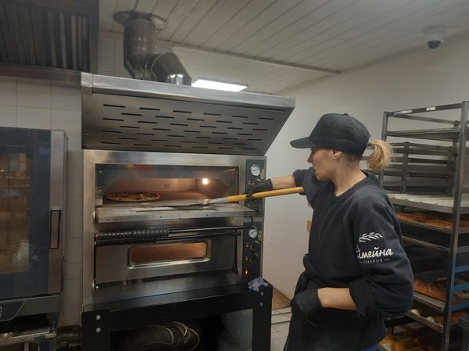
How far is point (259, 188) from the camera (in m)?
1.570
